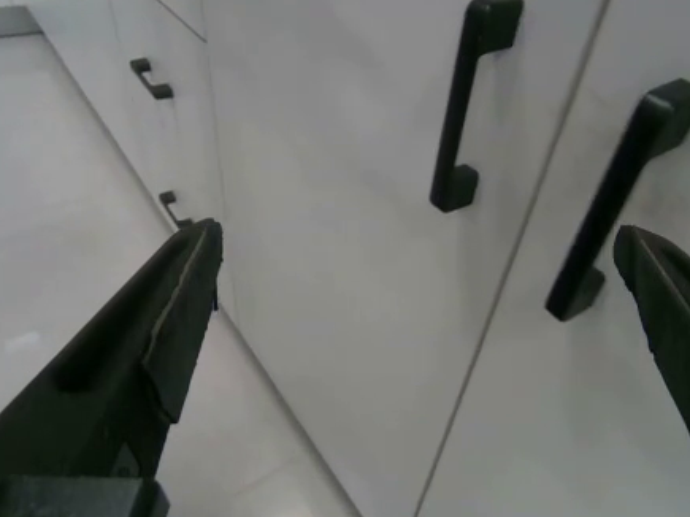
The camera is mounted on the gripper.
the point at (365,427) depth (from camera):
0.503 metres.
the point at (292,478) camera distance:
0.770 metres.
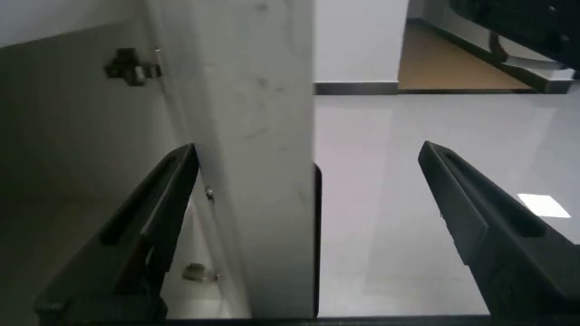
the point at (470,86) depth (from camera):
1.745 metres.
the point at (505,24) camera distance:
0.160 metres.
